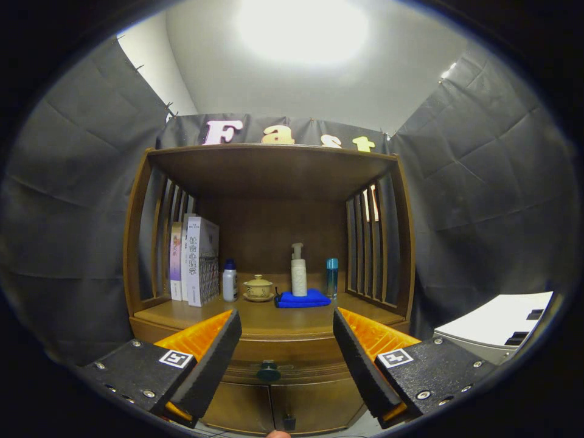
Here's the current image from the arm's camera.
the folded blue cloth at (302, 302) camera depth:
45 centimeters
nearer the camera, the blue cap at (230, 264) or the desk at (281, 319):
The desk
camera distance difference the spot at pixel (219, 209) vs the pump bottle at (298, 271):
10 centimeters
